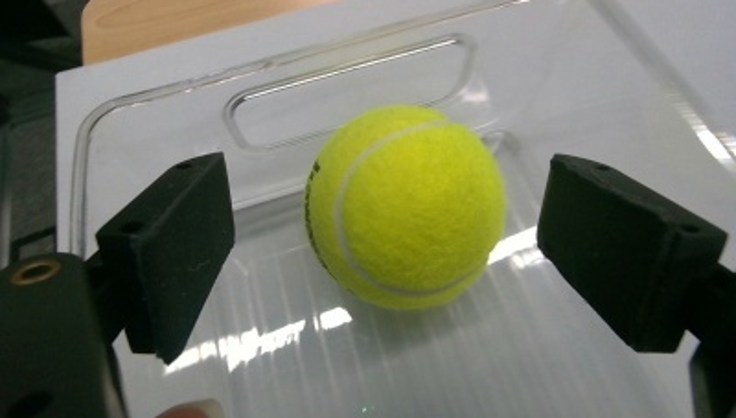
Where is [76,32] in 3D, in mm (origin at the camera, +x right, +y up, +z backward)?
(-860, 521, -1147)

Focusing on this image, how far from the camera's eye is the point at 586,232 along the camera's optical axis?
8.8cm

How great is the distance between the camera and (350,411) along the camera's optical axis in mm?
143

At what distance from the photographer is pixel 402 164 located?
11.3 centimetres

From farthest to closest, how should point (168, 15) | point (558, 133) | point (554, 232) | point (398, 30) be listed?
point (168, 15) > point (398, 30) > point (558, 133) > point (554, 232)

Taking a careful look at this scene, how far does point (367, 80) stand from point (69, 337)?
7.04 inches

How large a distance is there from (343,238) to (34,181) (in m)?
1.167

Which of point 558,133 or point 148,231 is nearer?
point 148,231

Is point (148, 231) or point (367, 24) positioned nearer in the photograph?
point (148, 231)

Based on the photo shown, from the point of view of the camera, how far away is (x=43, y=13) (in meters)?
0.883

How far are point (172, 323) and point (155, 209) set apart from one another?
0.071ft

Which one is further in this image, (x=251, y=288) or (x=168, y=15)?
(x=168, y=15)

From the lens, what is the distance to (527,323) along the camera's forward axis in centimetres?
15.3

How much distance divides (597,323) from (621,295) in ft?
0.280

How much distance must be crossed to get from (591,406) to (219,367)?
13.6 centimetres

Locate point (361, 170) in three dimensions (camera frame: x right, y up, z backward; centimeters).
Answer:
(-0.2, 1.1, -11.6)

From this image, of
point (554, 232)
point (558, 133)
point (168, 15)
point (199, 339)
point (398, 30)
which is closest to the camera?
point (554, 232)

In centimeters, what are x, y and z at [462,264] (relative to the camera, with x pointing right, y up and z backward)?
(2.9, -1.7, -12.1)

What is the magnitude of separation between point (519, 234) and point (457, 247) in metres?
0.063

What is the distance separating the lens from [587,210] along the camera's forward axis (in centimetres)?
8.7

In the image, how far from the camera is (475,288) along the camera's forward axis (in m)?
0.159

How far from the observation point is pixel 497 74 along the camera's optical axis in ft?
0.507

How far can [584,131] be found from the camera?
18.9 centimetres
